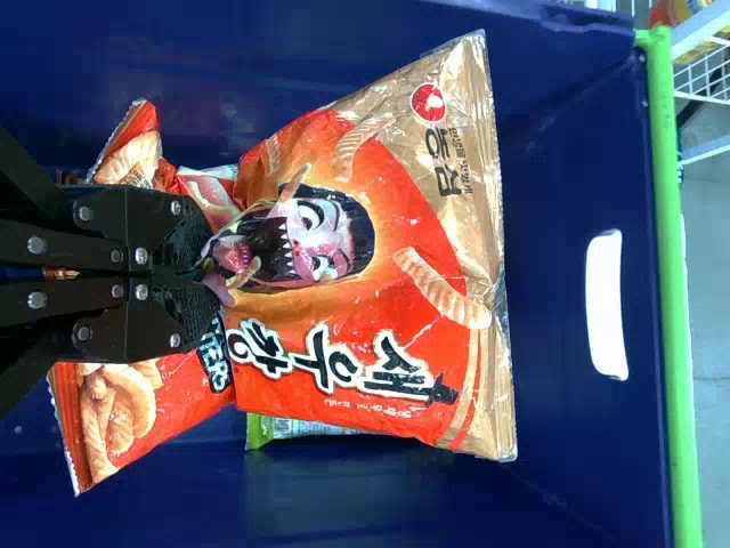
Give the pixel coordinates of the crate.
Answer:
[668,240]

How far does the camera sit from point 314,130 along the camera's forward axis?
16.1cm

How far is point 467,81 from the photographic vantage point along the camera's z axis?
0.16 m

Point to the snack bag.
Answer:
[381, 291]

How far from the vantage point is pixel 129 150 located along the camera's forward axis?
6.82 inches

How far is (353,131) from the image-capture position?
157 mm

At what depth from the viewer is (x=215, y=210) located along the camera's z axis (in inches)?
7.42
